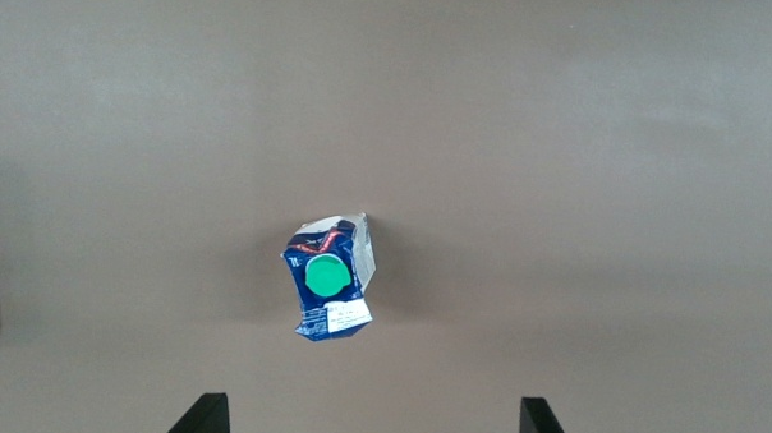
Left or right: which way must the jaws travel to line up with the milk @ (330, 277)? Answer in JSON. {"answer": "left"}
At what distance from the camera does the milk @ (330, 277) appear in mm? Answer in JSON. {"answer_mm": 384}
